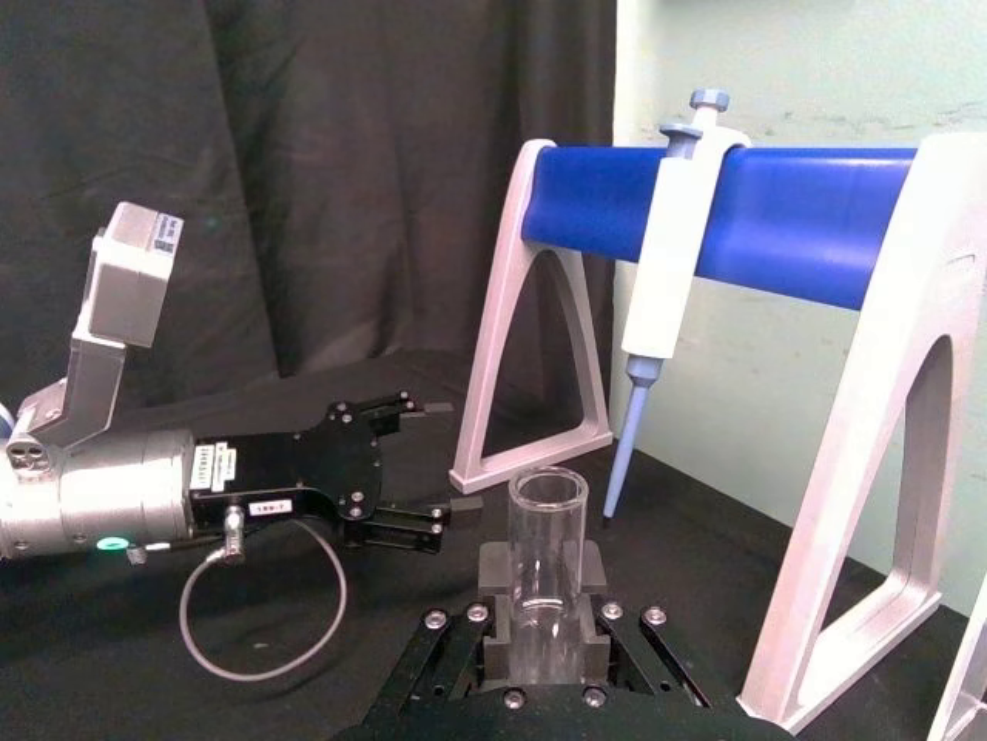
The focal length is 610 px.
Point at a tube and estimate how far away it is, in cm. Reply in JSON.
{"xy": [546, 516], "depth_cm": 14.1}
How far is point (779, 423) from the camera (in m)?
0.777
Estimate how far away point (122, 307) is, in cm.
22.5
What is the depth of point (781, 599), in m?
0.284
